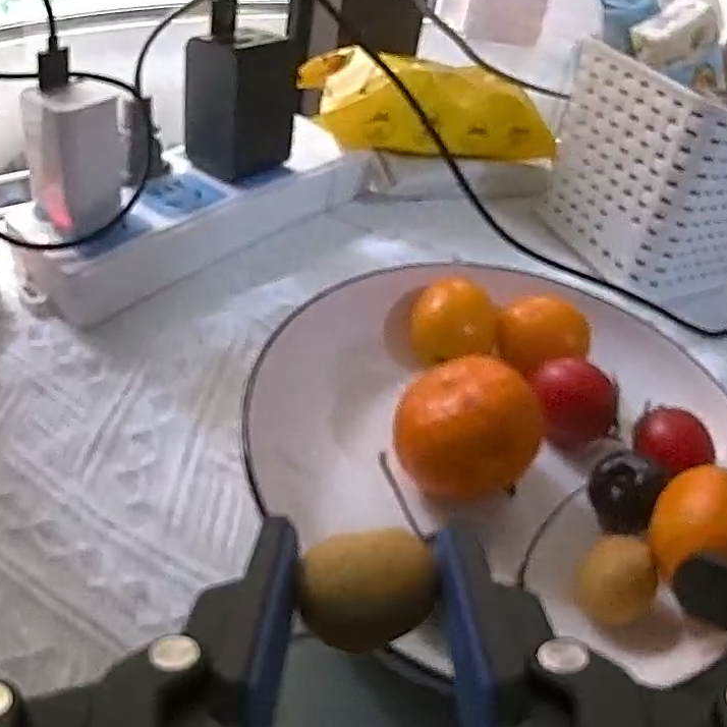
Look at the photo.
which is longer irl, the white lattice basket located at column 664, row 174 or the large orange located at column 466, row 422
A: the large orange B: the white lattice basket
-> B
quick depth q: does the large orange located at column 466, row 422 need to go farther from the cam or closer to the cam to get to the white lattice basket located at column 664, row 174?
A: closer B: farther
-> B
Would the white lattice basket located at column 664, row 174 need to be nudged right or left to be horizontally centred in the image?
A: left B: right
-> A
Right or left? Which way must the small red fruit located at column 579, row 394 be moved for it to appear horizontally centred in the photo?
A: left B: right
-> A
